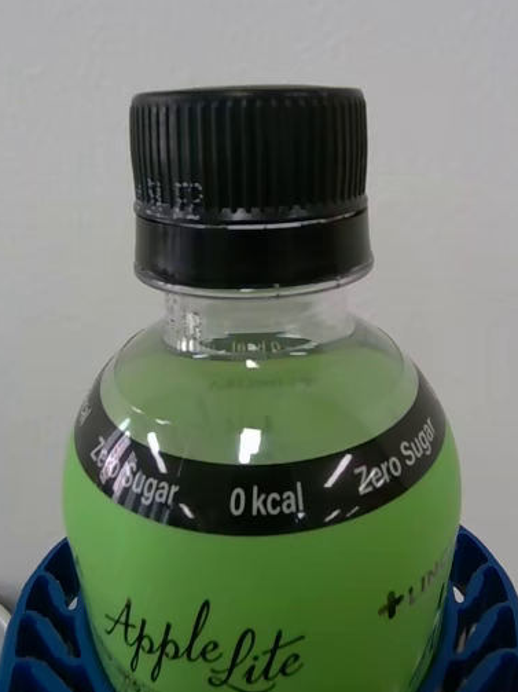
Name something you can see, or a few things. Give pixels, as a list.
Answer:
- PET bottle [260,534]

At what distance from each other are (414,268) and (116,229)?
112 mm

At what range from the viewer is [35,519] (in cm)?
25.8

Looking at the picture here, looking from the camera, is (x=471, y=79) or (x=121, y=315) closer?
(x=471, y=79)

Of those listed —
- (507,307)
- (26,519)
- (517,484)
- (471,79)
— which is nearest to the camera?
(471,79)

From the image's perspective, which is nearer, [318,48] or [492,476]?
[318,48]

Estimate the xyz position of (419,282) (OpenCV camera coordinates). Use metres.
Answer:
(0.060, -0.024, 0.200)

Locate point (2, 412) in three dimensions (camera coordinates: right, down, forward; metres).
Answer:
(-0.112, 0.029, 0.236)

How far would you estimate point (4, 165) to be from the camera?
0.196 m

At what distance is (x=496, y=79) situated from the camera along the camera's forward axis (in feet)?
0.572

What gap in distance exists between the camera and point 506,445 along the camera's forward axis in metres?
0.219

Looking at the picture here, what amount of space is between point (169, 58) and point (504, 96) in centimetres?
11.3

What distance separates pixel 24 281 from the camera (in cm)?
21.2

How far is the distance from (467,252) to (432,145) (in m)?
0.040

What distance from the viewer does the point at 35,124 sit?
0.189m

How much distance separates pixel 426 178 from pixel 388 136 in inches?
0.78

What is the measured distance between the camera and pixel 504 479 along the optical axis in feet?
0.735

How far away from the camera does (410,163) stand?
0.186m
